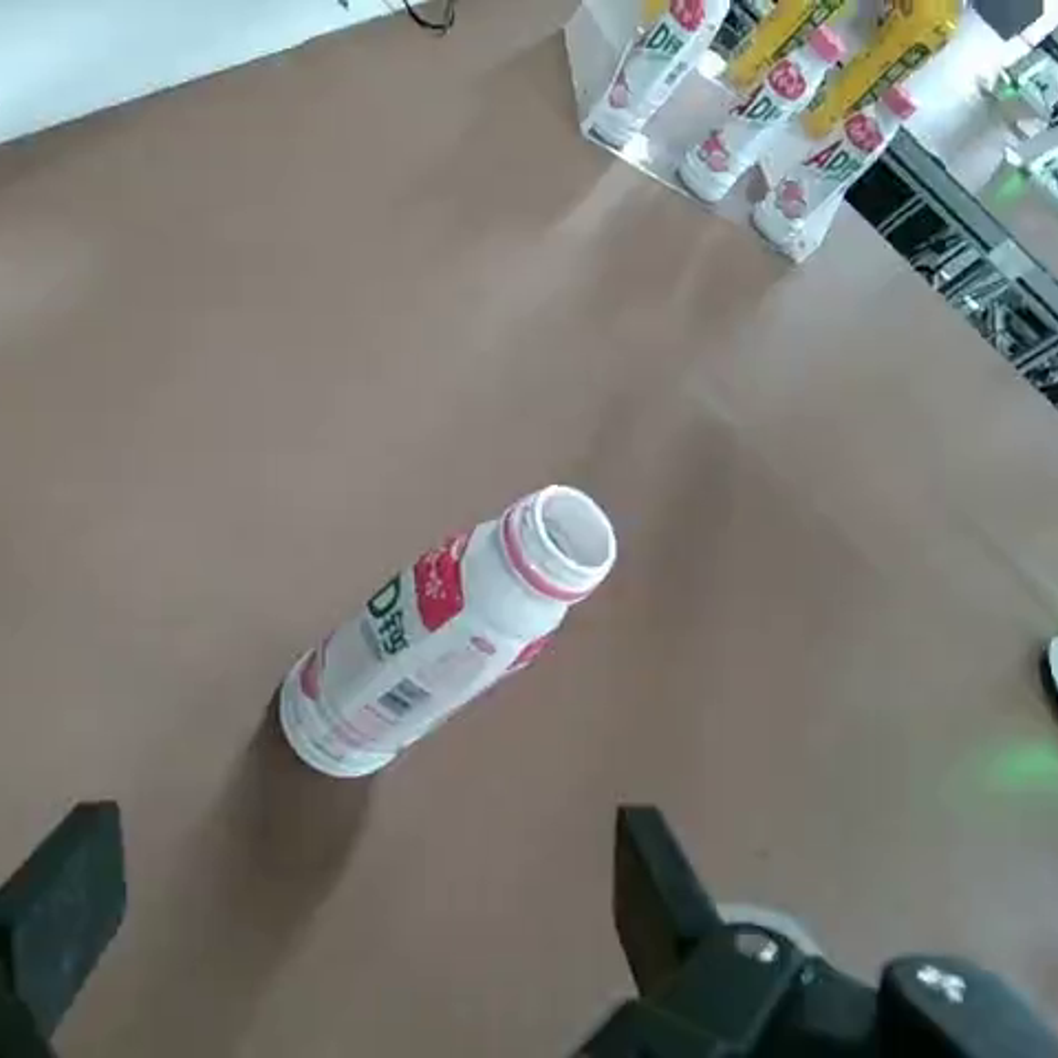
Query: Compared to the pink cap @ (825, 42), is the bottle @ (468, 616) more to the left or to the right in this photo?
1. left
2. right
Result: 1
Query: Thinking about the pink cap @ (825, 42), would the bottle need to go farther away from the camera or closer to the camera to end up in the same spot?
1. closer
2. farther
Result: 2
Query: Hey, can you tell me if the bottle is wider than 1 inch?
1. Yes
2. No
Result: 1
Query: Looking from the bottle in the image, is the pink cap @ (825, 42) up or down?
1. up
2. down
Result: 1
